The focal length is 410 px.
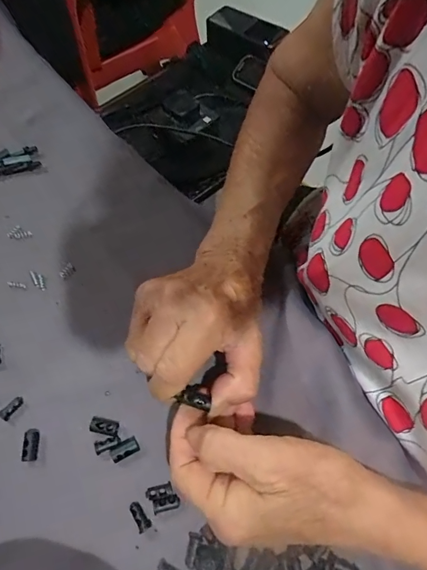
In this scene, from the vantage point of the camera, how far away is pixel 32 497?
250 millimetres

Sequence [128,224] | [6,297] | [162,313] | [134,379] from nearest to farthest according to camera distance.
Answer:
[162,313] < [134,379] < [6,297] < [128,224]

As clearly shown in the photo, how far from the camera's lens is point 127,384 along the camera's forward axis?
0.935 feet

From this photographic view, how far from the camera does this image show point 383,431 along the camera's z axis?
0.259 metres

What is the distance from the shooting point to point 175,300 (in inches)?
9.37

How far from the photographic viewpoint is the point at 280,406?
0.277m

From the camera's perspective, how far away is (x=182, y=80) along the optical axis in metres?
0.623

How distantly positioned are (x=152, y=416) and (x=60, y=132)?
0.279 metres

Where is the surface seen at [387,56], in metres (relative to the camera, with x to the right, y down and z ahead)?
(0.087, -0.115, 0.218)

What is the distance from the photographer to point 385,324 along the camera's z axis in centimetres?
23.6

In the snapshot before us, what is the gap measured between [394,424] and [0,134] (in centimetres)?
39.8

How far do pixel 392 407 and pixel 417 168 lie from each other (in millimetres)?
143

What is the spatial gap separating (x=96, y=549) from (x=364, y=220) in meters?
0.249

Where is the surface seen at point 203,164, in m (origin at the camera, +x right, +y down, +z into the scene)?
(-0.014, -0.165, 0.575)

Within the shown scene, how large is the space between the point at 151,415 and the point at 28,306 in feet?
0.436

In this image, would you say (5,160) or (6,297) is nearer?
(6,297)

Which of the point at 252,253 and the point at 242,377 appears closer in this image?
the point at 242,377

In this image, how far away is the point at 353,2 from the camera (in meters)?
0.233

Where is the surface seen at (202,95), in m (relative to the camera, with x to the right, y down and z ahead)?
(-0.017, -0.273, 0.607)

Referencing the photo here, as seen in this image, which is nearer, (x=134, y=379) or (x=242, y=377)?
(x=242, y=377)

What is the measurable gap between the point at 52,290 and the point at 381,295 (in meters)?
0.235

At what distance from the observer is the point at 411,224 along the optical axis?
0.201m

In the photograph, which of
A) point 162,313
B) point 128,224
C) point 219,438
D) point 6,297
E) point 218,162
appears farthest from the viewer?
point 218,162
